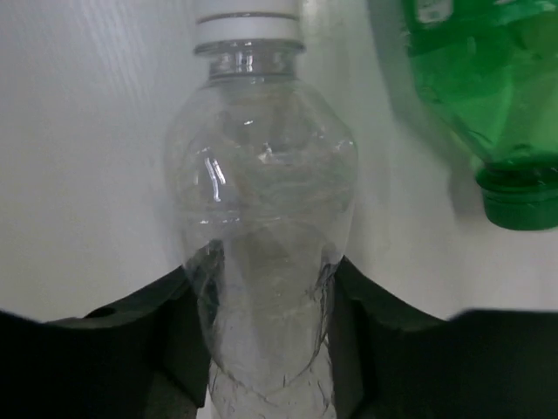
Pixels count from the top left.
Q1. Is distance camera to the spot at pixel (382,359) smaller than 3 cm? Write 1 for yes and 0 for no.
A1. 0

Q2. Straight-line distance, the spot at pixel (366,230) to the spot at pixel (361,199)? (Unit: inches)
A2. 0.6 in

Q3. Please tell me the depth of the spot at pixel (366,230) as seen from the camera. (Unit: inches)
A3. 6.2 in

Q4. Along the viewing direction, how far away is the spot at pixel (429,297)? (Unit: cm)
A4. 16.9 cm

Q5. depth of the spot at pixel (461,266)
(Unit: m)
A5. 0.163 m

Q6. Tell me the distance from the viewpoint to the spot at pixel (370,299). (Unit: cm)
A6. 8.5 cm

